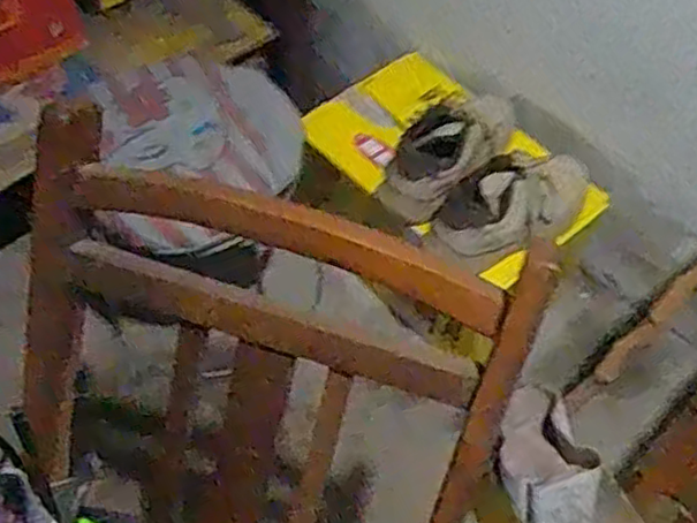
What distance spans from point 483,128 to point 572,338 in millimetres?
417

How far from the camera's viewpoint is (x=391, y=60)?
1.129 m

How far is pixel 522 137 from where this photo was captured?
1078 millimetres

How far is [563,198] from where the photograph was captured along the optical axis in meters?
1.042

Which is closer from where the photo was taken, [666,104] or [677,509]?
[677,509]

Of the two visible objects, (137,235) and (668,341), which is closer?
(137,235)

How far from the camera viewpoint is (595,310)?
1.232 metres

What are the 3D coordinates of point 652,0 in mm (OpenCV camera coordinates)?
(396, -340, 985)

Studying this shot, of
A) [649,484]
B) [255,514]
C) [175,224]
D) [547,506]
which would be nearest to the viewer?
[175,224]

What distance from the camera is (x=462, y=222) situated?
97.6cm

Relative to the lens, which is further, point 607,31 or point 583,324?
point 583,324

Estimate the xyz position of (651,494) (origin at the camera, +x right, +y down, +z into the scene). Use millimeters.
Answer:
(404, 311, 1009)

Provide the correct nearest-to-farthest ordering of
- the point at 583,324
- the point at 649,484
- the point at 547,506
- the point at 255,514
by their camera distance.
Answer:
1. the point at 255,514
2. the point at 547,506
3. the point at 649,484
4. the point at 583,324

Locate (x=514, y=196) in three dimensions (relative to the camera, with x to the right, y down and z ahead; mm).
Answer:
(209, -82, 961)

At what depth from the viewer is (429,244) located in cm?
98.3

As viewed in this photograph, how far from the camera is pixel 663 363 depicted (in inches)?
42.65

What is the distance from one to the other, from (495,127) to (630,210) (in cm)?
27.6

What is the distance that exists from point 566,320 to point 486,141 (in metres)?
0.361

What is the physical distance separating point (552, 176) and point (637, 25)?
0.226m

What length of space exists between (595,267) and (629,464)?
0.306 m

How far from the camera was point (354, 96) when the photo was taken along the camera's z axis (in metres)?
1.159

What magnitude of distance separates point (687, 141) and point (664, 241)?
16.4 cm

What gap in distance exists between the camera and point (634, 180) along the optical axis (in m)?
1.162
